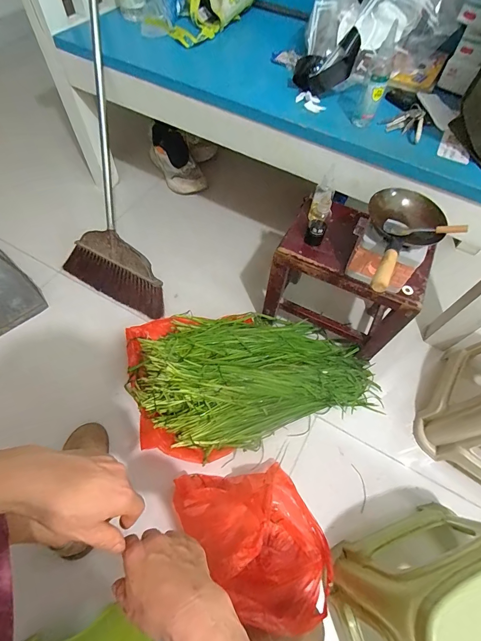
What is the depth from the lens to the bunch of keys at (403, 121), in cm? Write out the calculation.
Edge pixels: (386, 132), (423, 109)
Real size across the line of sight ≈ 8.0 cm
Size in the image = √((423 − 386)² + (132 − 109)²) = 44 px
Focal length ≈ 320 px
Distance from the camera = focal length × real size ÷ size in the image = 320 × 8.0 ÷ 44 = 58.2 cm
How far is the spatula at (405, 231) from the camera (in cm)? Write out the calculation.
Edge pixels: (383, 226), (467, 232)
Real size across the line of sight ≈ 13.0 cm
Size in the image = √((467 − 383)² + (232 − 226)²) = 84 px
Distance from the camera = focal length × real size ÷ size in the image = 320 × 13.0 ÷ 84 = 49.5 cm
